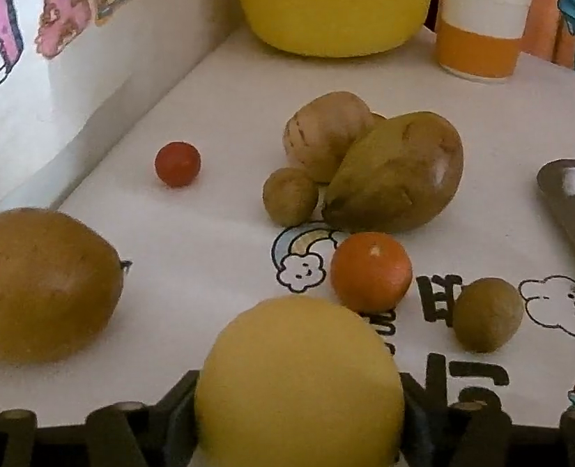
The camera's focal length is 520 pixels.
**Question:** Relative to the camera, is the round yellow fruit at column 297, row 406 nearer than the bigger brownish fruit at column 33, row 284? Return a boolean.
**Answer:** true

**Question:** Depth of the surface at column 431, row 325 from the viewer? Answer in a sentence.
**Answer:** The image puts the surface at column 431, row 325 at a depth of 19.7 centimetres.

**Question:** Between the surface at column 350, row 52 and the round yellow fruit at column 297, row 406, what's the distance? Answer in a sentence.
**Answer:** The distance of the surface at column 350, row 52 from the round yellow fruit at column 297, row 406 is about 36.3 centimetres.

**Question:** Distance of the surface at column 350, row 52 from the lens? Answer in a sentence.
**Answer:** The depth of the surface at column 350, row 52 is 41.6 centimetres.

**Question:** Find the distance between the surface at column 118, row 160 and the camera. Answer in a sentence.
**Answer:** From the look of it, the surface at column 118, row 160 is 28.9 centimetres from the camera.

